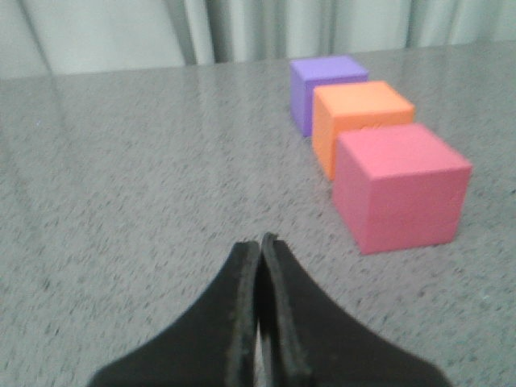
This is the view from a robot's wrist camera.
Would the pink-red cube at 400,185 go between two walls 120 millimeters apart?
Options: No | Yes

Yes

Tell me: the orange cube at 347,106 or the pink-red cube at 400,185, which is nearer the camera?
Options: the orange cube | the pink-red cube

the pink-red cube

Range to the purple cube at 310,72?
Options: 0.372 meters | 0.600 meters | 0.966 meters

0.372 meters

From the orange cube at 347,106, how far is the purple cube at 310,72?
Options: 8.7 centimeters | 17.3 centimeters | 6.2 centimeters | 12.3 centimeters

8.7 centimeters

